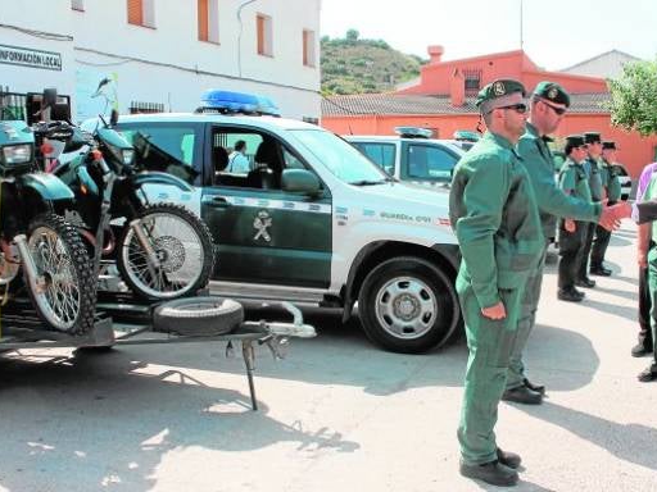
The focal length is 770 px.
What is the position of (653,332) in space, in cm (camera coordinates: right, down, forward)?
(235, 63, 552)

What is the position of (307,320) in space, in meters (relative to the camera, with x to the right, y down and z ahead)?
(-0.20, 0.72, 7.42)

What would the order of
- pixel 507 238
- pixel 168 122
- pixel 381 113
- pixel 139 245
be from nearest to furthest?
1. pixel 507 238
2. pixel 139 245
3. pixel 168 122
4. pixel 381 113

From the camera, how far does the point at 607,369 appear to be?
5757 millimetres

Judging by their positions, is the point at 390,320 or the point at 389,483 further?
the point at 390,320

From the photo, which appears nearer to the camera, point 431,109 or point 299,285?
point 299,285

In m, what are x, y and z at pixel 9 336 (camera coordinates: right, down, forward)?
(-1.95, 0.55, 4.77)

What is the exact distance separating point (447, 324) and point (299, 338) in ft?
4.63

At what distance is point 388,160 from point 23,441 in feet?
23.4

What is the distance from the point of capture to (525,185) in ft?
12.1

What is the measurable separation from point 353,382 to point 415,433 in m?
1.01

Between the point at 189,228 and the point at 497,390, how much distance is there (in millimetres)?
2547

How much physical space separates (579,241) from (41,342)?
20.0ft

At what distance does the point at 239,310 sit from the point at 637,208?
2.57 metres

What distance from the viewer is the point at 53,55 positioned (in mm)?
12167

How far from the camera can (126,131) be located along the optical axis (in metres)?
6.90

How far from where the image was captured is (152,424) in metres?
4.61

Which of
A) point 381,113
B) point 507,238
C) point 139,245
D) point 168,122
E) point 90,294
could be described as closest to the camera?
point 507,238

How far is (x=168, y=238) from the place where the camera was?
547cm

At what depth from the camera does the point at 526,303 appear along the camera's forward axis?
14.5 feet

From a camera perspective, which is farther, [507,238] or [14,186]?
[14,186]

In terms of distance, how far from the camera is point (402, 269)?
603 cm

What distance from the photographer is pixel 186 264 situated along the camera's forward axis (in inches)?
214
